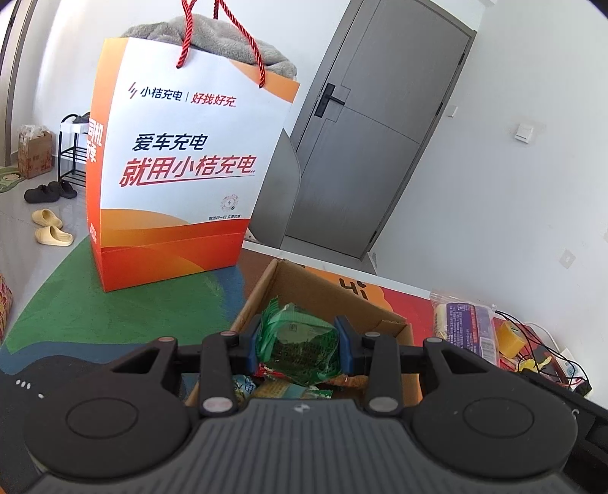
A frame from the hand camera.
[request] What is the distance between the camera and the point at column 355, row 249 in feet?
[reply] 7.1ft.
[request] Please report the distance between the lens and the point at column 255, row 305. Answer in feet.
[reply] 0.7ft.
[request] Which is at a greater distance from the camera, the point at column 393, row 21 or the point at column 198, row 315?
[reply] The point at column 393, row 21.
